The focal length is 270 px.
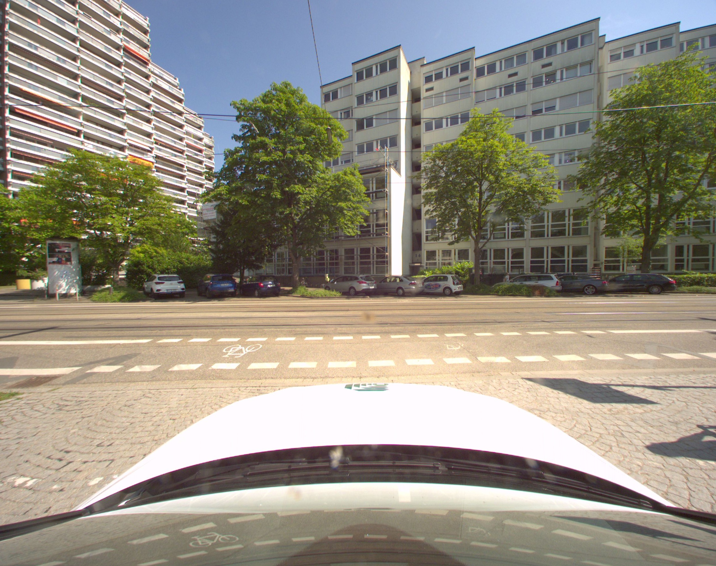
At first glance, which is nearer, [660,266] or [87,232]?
[87,232]

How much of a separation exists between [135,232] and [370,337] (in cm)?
2194

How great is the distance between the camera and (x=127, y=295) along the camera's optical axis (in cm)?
1666

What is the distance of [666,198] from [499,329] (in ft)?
69.4

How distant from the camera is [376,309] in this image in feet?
37.7

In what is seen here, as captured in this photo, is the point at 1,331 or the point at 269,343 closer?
the point at 269,343

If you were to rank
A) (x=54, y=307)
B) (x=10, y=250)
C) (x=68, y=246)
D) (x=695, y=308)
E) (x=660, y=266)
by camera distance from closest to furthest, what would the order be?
(x=695, y=308) < (x=54, y=307) < (x=68, y=246) < (x=660, y=266) < (x=10, y=250)

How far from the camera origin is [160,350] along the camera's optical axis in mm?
5800

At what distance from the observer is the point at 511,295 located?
689 inches

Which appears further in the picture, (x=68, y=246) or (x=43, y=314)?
(x=68, y=246)

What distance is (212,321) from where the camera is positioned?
29.1 feet

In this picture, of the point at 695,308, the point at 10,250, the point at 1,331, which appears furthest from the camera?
the point at 10,250

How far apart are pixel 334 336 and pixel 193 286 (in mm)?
22030

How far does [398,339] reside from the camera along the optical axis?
640cm

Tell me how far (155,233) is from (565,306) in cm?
2666

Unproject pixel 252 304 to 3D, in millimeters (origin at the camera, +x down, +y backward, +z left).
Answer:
(1198, -13769, 5671)

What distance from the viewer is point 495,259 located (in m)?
34.7

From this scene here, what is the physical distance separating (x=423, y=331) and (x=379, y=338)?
4.74 ft

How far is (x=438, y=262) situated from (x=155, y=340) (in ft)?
93.8

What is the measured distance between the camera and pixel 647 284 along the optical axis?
18165 mm

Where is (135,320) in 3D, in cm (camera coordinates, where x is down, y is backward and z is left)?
(132, -928, 788)

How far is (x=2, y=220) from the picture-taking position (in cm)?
3178

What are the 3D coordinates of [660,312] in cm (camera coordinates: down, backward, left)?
(113, -992, -1102)
